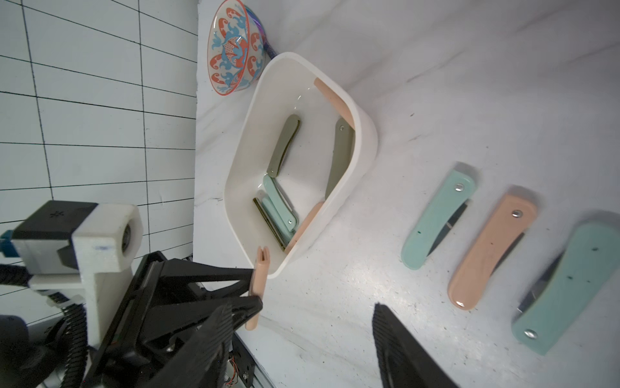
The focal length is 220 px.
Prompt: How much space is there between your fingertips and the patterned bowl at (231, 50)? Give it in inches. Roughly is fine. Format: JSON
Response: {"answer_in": 16}

